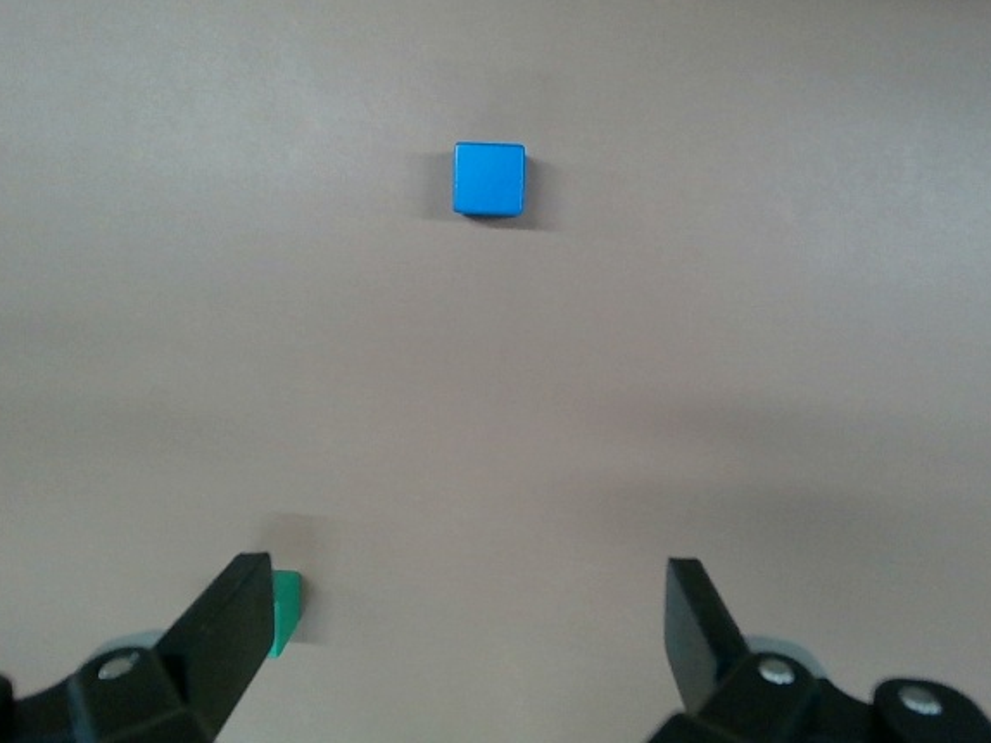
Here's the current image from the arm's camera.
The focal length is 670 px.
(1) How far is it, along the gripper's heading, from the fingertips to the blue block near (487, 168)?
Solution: Around 33.2 centimetres.
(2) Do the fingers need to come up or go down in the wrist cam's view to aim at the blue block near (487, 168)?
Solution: Up.
